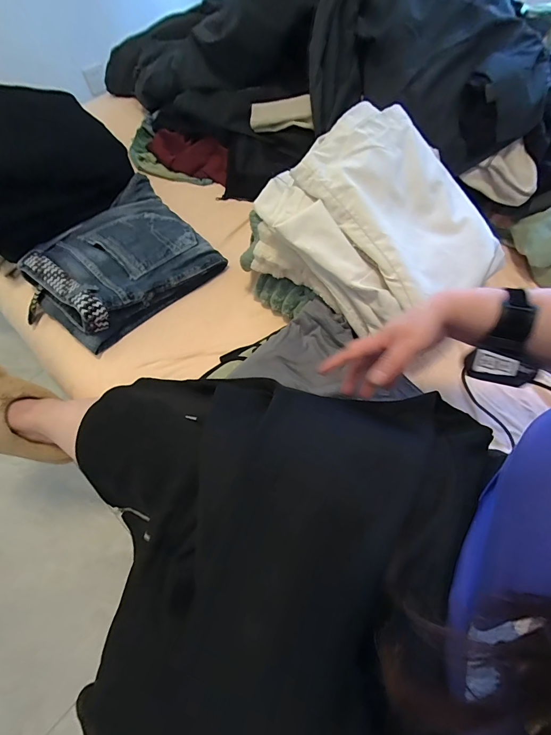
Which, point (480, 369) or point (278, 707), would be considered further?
point (480, 369)

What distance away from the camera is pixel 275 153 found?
0.820 metres

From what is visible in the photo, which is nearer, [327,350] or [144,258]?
[327,350]

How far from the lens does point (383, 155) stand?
0.527m

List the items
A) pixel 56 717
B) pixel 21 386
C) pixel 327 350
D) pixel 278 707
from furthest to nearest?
pixel 56 717
pixel 21 386
pixel 327 350
pixel 278 707

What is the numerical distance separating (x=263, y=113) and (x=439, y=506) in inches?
33.81

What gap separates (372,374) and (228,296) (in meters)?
0.396

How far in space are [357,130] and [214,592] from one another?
627 millimetres

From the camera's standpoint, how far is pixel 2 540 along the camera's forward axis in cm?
92.6

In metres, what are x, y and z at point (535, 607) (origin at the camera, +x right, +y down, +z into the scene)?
(0.142, 0.131, 0.188)

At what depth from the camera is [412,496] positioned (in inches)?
13.04

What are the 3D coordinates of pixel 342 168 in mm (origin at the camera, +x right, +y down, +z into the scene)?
(97, -291, 503)

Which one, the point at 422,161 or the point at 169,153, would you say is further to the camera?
the point at 169,153

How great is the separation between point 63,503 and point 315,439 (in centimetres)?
88.8

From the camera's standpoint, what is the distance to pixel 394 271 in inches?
19.35

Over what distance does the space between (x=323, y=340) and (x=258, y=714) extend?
0.440 meters

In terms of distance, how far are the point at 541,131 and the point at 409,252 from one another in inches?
16.72

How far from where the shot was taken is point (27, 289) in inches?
27.04

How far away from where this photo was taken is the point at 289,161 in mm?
822

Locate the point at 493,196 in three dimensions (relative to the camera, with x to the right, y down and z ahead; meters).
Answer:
(0.435, -0.341, 0.689)

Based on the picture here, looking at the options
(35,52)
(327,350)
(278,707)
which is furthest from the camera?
(35,52)

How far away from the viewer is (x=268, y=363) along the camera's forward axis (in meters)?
0.535

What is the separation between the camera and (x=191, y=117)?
0.811 m
